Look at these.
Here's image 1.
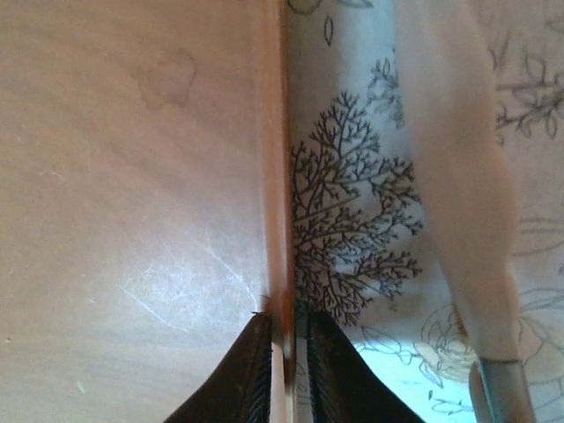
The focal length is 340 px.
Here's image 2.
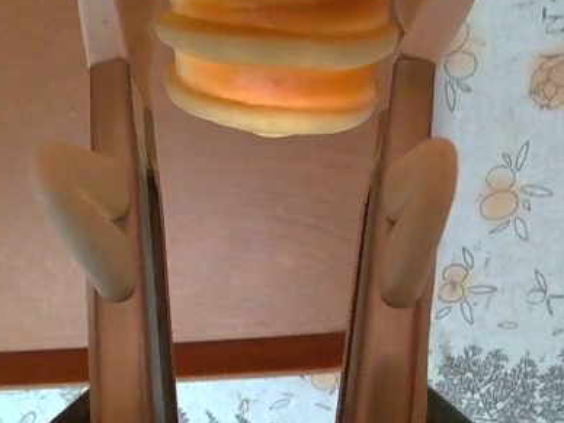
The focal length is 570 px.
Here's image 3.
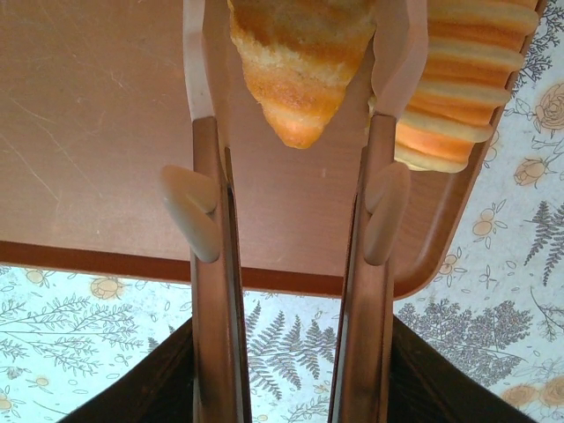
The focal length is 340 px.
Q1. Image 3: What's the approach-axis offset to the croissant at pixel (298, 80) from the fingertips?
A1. 7.6 cm ahead.

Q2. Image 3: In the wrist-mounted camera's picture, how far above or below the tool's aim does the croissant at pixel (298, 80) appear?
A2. I'd say 5.8 cm up.

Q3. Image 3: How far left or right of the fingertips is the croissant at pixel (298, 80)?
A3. 0.4 cm right.

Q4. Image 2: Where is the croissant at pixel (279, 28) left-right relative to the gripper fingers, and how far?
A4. 0.6 cm right or so.

